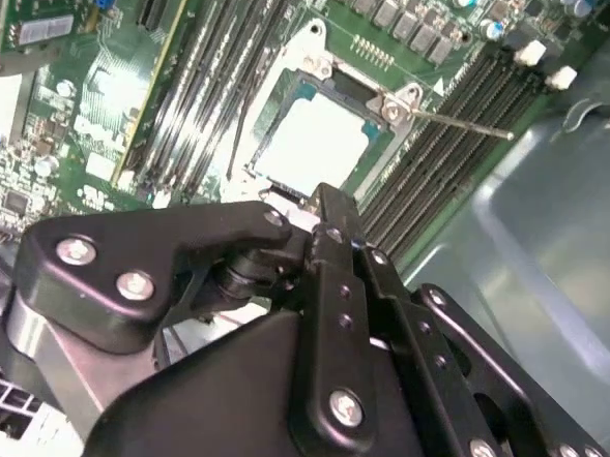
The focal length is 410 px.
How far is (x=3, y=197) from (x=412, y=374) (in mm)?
251

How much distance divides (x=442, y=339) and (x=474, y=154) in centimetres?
15.5

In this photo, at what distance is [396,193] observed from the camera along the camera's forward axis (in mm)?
233

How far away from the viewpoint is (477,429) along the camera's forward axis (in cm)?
7.1

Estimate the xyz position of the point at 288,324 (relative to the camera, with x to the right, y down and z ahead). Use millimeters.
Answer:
(-3, 19, 83)

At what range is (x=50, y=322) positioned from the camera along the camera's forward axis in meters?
0.065

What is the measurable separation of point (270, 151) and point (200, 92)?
4.5cm

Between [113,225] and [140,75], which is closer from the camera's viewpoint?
[113,225]

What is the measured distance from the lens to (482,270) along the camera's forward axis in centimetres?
20.4

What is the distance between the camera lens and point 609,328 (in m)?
0.138

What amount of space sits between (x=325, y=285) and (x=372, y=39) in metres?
0.147

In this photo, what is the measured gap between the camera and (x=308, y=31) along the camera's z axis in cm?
19.0

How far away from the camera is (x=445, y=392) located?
76 millimetres

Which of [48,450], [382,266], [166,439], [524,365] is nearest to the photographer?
[166,439]

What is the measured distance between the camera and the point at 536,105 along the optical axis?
0.680ft

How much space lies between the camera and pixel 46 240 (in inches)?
2.60

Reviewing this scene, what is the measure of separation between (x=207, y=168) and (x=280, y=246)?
0.423ft

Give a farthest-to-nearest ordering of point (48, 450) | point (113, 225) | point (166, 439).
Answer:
point (48, 450), point (113, 225), point (166, 439)

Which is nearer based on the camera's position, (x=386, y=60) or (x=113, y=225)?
(x=113, y=225)

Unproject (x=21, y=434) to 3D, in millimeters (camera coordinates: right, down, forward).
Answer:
(-161, 118, 229)

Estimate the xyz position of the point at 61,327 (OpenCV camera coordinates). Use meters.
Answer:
(-0.040, 0.016, 0.066)

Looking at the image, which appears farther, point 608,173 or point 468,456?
point 608,173

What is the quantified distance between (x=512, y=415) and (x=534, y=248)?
4.35 inches
